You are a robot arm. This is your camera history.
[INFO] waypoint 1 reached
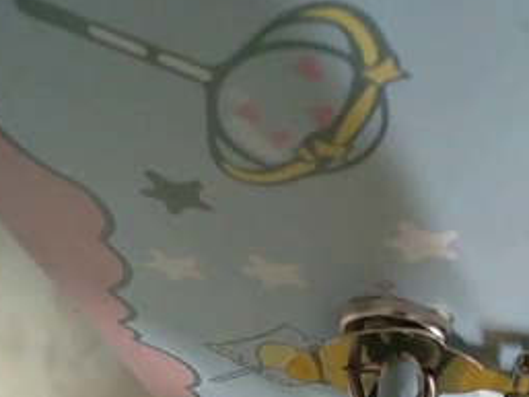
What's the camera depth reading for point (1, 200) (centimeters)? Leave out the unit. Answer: 8.2
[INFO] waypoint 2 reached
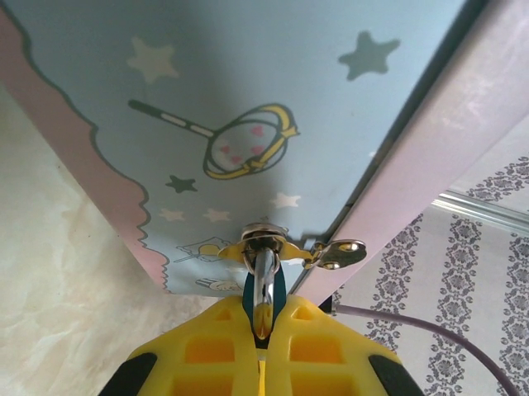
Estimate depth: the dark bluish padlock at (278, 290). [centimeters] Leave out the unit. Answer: 8.6
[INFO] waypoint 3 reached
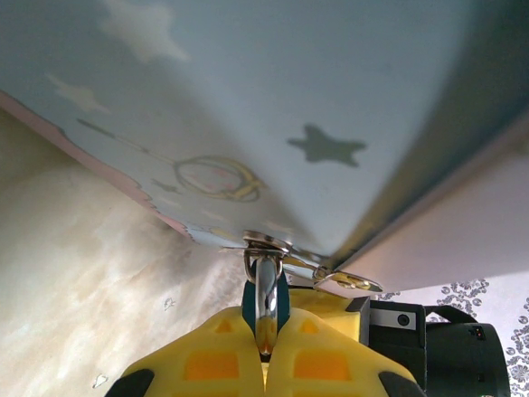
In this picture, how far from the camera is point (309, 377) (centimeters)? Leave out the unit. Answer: 7.3
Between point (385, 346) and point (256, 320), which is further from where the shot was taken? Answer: point (385, 346)
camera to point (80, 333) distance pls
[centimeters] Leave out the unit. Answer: 11.4
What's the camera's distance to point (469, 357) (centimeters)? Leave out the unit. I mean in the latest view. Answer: 22.3
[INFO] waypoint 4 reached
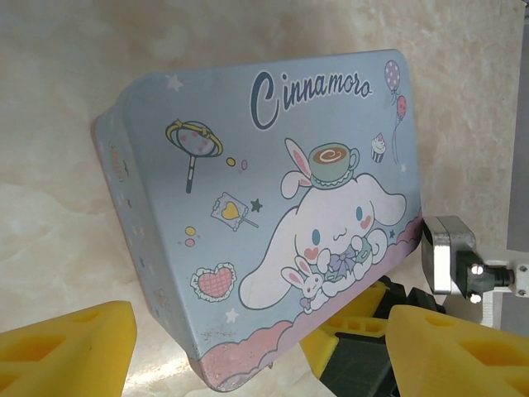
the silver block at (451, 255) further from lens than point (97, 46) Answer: yes
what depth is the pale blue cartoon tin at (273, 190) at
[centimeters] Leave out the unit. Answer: 14.0
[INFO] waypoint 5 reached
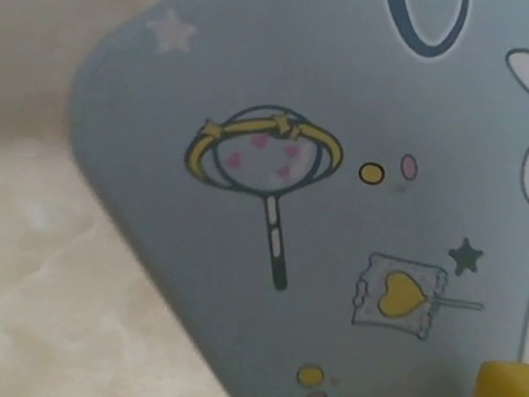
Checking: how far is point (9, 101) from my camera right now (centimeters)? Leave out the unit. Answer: 14.1
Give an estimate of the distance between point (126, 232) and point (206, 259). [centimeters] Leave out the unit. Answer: 2.1
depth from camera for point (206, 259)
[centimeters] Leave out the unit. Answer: 15.4
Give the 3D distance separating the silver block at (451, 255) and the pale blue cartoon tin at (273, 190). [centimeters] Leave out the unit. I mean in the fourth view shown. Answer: 12.3
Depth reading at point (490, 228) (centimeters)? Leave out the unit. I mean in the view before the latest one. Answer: 49.9
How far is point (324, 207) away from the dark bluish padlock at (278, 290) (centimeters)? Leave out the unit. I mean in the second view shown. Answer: 2.8
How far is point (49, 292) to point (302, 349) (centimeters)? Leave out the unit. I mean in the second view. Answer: 10.7
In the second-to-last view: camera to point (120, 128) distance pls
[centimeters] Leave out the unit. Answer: 11.3
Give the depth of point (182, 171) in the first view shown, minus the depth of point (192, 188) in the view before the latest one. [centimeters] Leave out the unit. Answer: -4.9
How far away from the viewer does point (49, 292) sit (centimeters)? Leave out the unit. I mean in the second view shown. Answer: 12.6
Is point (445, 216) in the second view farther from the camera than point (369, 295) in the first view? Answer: yes
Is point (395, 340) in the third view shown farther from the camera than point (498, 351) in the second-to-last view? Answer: yes
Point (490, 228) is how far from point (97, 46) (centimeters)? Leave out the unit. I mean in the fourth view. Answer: 56.7
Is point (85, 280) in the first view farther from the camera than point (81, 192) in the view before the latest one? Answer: no
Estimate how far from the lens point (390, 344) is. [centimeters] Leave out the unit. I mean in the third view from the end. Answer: 18.6
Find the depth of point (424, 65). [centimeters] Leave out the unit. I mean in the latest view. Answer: 16.4
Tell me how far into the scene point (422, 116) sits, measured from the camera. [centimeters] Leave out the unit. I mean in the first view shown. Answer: 5.5
